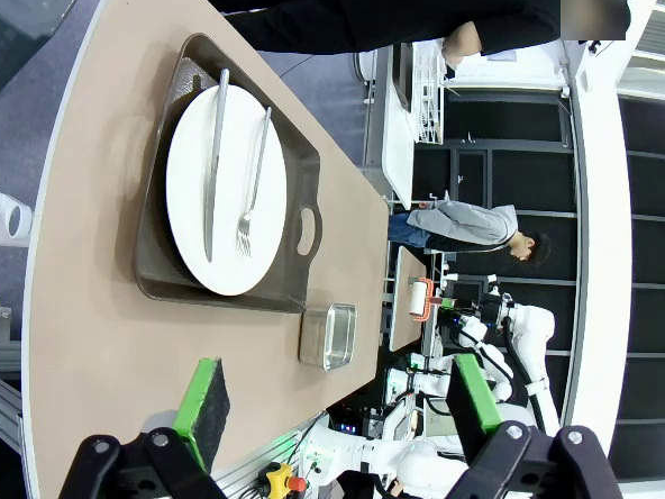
camera-to-spot at (549,143) distance	400.0 centimeters
Distance (the spot at (402,289), the spot at (254,426))	186.5 centimeters
the spot at (252,100) z distance from camera	50.4 centimeters
the spot at (352,37) to the spot at (280,496) dist	126.0 centimeters
the spot at (280,496) to the spot at (254,426) depth separation	28.0 centimeters
3D dist the spot at (252,100) to the spot at (395,67)	123.4 centimeters
the spot at (395,67)/the spot at (352,37) farther from lens	the spot at (395,67)
